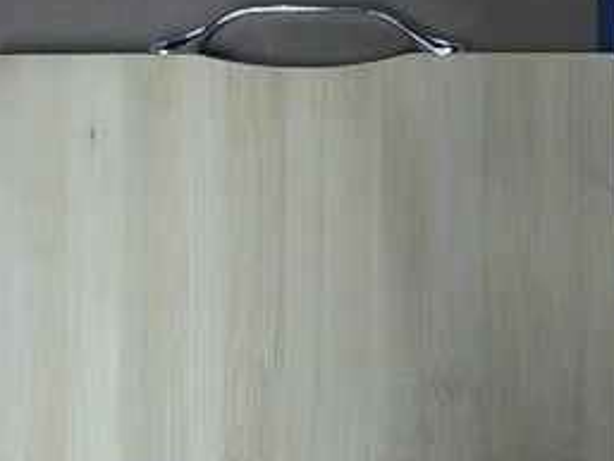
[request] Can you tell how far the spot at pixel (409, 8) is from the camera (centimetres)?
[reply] 42.0
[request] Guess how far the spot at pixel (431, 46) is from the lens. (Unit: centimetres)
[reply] 41.7
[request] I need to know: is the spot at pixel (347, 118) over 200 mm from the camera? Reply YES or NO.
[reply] YES
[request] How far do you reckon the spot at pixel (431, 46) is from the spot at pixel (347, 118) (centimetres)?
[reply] 4.3
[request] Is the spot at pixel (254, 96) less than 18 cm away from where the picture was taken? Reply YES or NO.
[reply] NO
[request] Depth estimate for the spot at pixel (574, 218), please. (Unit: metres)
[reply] 0.412
